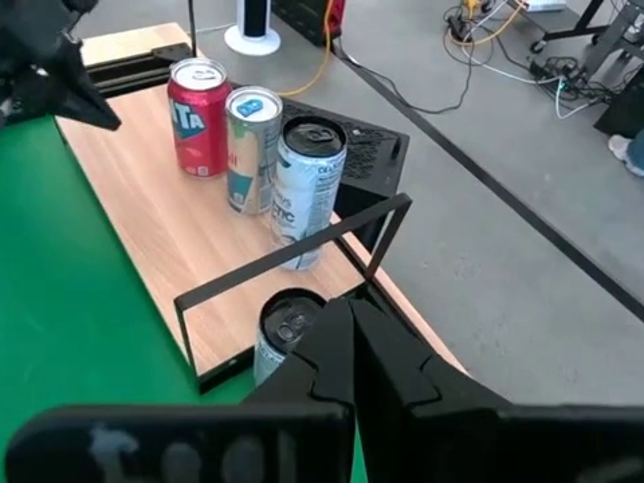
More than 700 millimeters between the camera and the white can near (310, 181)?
Nope
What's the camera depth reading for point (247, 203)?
473 millimeters
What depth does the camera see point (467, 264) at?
1661 millimeters
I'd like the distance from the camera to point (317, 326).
87 millimeters
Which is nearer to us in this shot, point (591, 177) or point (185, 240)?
Point (185, 240)
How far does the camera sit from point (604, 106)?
2493 millimeters
